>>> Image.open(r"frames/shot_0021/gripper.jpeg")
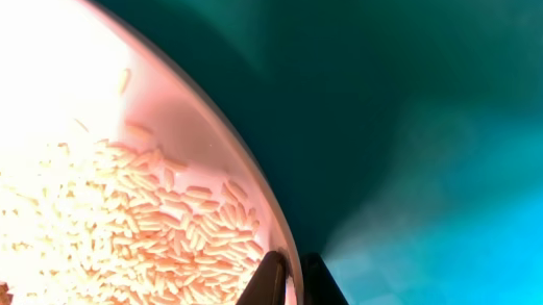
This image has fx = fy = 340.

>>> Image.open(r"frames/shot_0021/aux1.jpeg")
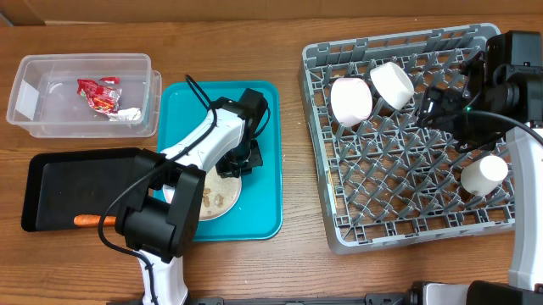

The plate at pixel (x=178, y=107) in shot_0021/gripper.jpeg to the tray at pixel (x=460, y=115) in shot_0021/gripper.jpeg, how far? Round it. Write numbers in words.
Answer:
Seven centimetres.
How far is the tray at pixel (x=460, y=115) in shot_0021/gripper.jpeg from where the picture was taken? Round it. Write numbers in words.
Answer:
Seven centimetres.
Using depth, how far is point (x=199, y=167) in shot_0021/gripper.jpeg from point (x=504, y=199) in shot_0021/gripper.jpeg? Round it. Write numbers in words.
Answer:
Eight centimetres.
